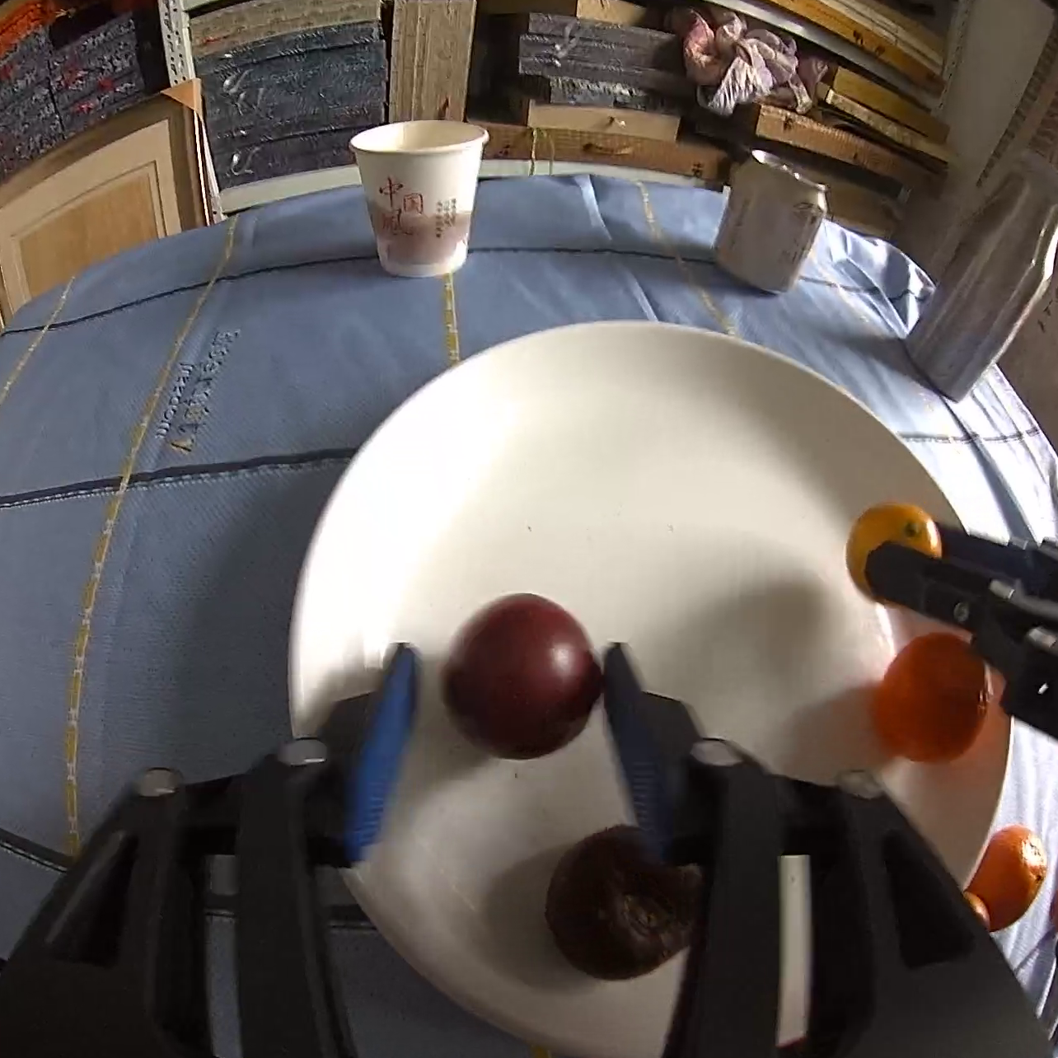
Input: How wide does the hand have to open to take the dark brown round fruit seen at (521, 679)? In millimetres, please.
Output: Approx. 35 millimetres
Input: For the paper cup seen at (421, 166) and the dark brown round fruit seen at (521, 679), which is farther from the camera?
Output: The paper cup
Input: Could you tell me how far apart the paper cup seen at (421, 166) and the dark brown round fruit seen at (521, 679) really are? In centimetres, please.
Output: Approx. 23.4 centimetres
